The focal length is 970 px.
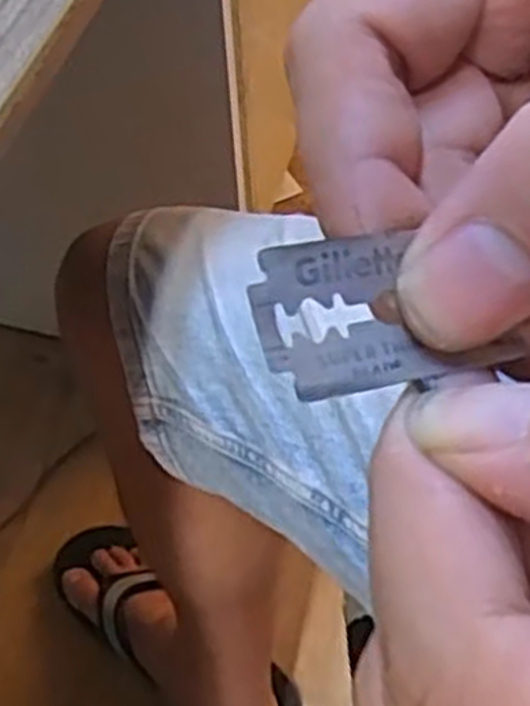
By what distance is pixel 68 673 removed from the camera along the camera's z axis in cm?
98.0

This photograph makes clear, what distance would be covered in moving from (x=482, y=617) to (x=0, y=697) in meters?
0.943

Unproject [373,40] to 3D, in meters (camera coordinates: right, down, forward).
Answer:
(0.017, -0.049, 0.148)

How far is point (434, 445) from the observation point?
12.8 cm

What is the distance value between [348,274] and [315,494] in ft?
1.132

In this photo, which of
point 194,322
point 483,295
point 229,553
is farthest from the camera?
point 229,553

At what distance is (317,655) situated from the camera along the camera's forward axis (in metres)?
0.964

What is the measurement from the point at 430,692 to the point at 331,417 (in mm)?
357

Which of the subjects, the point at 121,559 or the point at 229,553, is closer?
the point at 229,553

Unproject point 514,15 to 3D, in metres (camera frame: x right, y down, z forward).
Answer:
(0.041, -0.055, 0.156)

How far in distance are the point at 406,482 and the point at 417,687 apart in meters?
0.024

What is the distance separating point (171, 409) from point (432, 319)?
0.392 m

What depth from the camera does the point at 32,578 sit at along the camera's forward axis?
1.008 m

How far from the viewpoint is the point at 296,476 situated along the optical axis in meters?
0.481

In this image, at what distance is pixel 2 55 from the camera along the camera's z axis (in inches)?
13.27

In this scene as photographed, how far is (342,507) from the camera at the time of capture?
18.44 inches

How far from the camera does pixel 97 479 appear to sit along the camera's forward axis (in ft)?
3.434

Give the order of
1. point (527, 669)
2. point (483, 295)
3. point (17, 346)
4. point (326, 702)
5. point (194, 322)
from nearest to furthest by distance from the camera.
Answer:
point (527, 669) → point (483, 295) → point (194, 322) → point (326, 702) → point (17, 346)

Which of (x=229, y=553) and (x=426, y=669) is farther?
(x=229, y=553)

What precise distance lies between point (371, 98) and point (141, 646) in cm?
83.5

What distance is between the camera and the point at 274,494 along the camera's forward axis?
49.5 centimetres

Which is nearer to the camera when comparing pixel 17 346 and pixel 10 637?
pixel 10 637

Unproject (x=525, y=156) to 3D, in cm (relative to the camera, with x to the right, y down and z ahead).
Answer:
(3.5, -2.7, 13.2)
